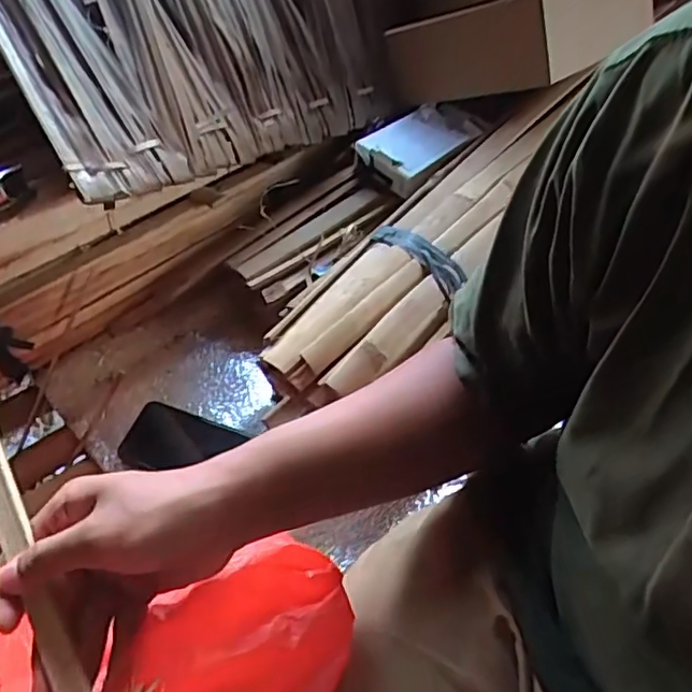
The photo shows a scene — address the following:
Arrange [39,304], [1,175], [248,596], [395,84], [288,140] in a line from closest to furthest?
[248,596] < [1,175] < [39,304] < [288,140] < [395,84]

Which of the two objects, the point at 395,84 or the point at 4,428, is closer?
the point at 4,428

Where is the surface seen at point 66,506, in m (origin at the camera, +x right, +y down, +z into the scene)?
(-0.157, 0.090, 0.355)

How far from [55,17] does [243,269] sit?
0.343 metres

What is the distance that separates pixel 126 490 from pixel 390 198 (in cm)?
57.6

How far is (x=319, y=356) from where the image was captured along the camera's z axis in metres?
0.621

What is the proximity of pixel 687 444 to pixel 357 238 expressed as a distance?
586mm

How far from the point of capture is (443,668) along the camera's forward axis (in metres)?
0.417

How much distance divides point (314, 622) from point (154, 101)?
0.574 meters

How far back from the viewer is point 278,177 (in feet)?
2.837

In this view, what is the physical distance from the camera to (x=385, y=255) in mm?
685

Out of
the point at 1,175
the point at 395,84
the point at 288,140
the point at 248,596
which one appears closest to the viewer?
the point at 248,596

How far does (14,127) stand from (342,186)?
0.405 meters

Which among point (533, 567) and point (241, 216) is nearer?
point (533, 567)

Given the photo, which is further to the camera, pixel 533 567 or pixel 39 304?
pixel 39 304

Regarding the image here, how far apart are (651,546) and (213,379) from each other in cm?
55.9

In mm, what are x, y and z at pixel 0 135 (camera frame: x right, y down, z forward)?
(-408, -248, 750)

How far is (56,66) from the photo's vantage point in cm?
67.6

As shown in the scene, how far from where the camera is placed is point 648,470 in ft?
0.957

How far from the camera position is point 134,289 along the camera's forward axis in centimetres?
79.6

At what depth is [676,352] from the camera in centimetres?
27.0

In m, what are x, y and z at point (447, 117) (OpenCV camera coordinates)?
(0.142, -0.319, 0.887)

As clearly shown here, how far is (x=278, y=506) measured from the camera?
0.395 metres
